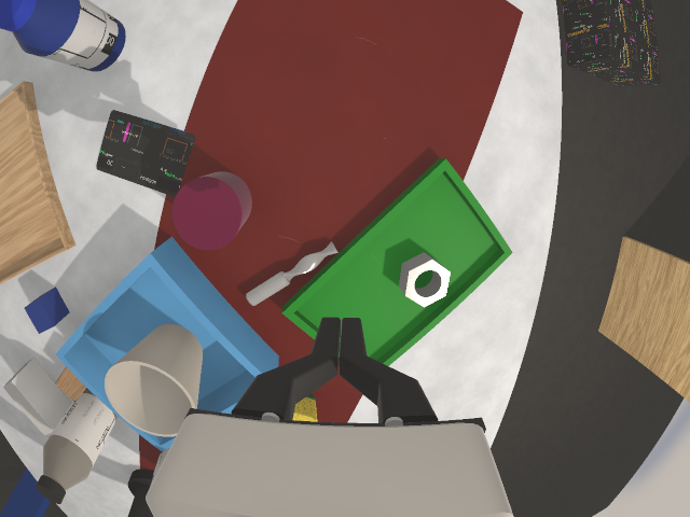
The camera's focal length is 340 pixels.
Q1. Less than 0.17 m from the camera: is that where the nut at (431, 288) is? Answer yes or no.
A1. No.

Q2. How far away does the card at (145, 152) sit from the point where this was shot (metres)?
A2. 0.235 m.

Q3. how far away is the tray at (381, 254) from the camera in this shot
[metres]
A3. 0.288 m.

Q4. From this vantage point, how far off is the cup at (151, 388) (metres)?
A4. 0.262 m.

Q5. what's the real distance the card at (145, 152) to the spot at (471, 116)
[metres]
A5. 0.279 m.

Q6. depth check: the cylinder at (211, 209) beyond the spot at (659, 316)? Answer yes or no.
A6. No.

